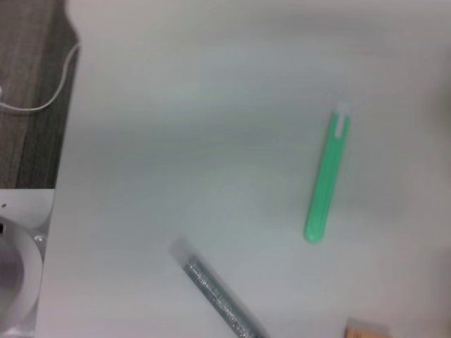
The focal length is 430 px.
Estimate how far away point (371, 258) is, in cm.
33.8
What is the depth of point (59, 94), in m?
1.325
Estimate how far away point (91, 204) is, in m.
0.369
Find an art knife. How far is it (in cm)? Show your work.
Pixel: (328, 179)
Endpoints: (311, 241), (344, 106)
Size in the image = sqrt((344 - 311)^2 + (241 - 106)^2) = 139 px
Physical size: about 12.5 cm
Distance from the camera = focal length * physical size / size in the image = 430 * 12.5 / 139 = 38.7 cm
